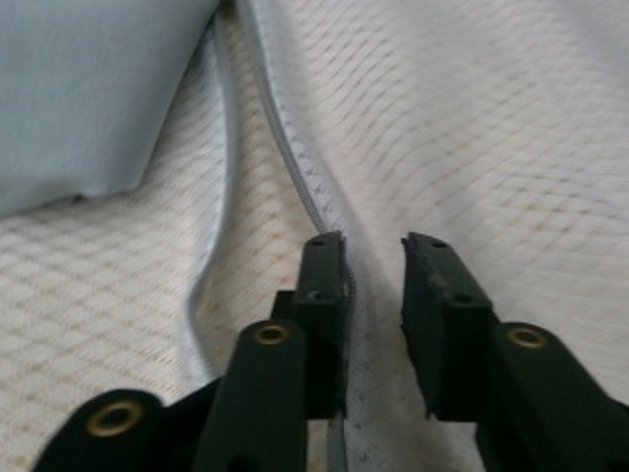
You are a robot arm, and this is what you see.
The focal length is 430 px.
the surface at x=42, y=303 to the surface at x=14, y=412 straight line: 3 centimeters
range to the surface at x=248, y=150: 14 centimeters
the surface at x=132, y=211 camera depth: 13 centimeters
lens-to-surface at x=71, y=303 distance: 12 centimeters
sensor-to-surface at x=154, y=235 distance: 13 centimeters
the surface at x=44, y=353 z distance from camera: 11 centimeters
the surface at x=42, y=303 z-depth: 12 centimeters
